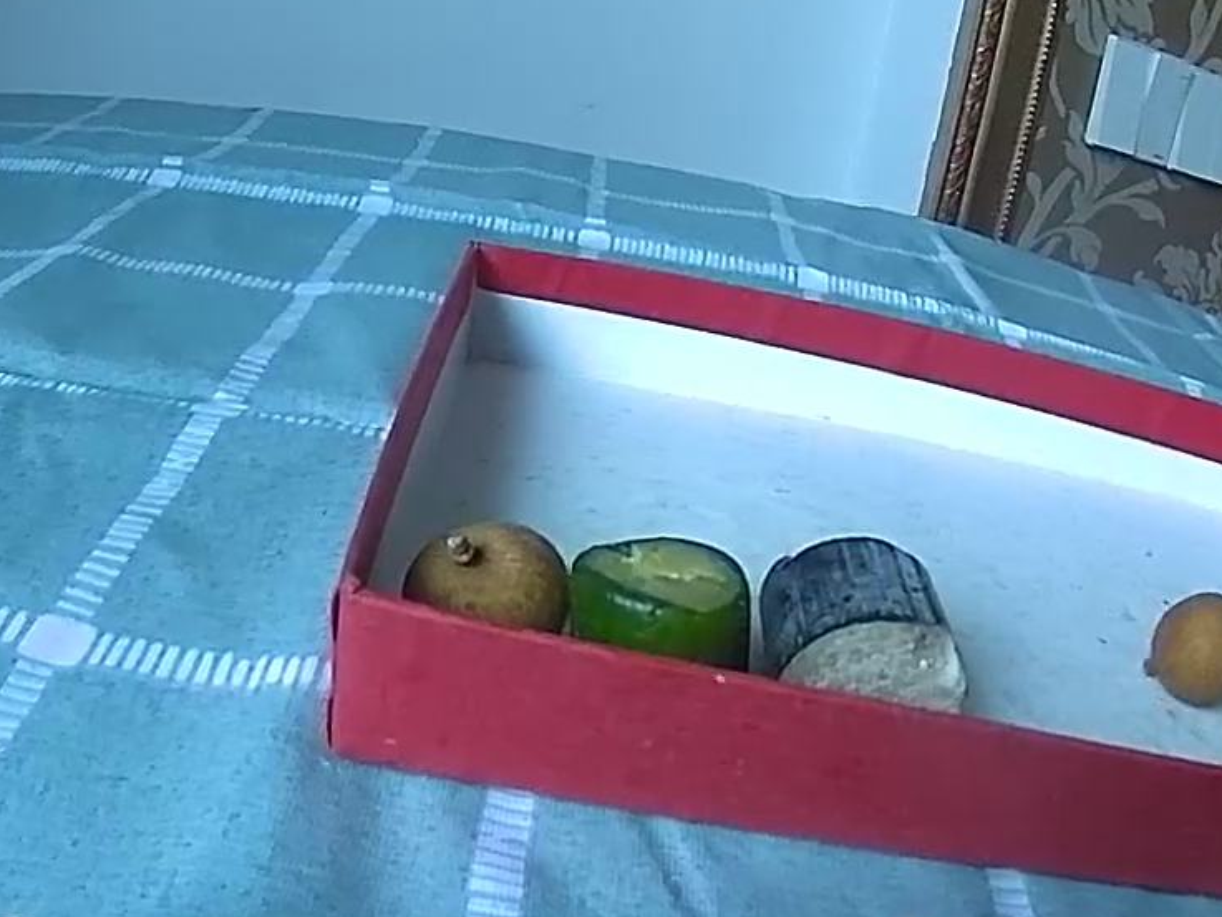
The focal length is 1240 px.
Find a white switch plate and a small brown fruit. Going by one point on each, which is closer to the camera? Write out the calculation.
White switch plate: at (1166, 111), depth ≈ 77.3 cm
Small brown fruit: at (494, 567), depth ≈ 21.1 cm
Compare the depths: 21.1 < 77.3
Closer: small brown fruit
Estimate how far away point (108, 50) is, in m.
0.74
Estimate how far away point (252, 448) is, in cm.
29.3
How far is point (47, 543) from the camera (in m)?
0.25
